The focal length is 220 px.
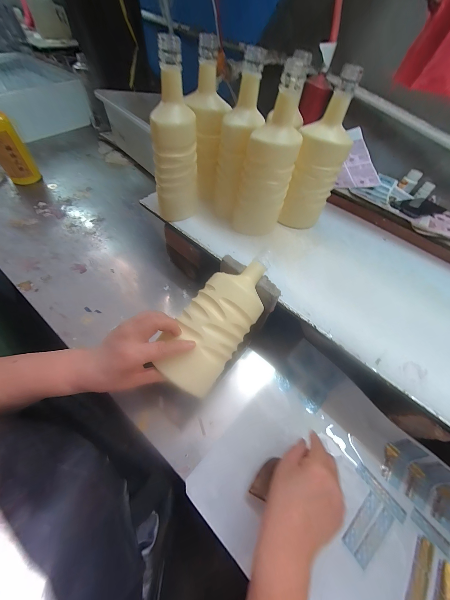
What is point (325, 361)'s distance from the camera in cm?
42.3

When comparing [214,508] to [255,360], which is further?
[255,360]

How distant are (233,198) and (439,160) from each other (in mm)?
625

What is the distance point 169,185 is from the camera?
1.388 ft

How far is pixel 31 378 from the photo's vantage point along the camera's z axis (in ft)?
0.927

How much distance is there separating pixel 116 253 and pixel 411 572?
779mm

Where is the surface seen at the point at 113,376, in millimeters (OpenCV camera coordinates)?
(-143, 98, 283)

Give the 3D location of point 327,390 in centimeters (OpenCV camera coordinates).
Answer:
(19.0, 16.7, 41.1)

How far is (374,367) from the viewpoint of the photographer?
1.079 feet

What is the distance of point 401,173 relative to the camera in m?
0.671

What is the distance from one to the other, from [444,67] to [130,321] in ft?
1.784

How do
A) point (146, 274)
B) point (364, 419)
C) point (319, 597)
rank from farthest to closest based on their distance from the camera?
point (146, 274)
point (364, 419)
point (319, 597)

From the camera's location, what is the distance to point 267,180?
391mm

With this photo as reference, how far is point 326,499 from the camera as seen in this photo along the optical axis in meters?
0.249

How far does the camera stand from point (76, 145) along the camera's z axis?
782 millimetres

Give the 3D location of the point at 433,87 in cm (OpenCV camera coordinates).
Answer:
(28.9, -29.4, 30.5)

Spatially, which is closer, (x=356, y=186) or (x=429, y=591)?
(x=429, y=591)

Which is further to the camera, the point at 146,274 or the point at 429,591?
the point at 146,274

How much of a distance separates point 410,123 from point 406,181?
0.455ft

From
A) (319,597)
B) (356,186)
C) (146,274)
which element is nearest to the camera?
(319,597)

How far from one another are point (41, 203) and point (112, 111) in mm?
340

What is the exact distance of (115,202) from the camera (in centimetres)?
67.8

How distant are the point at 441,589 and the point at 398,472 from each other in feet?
0.412
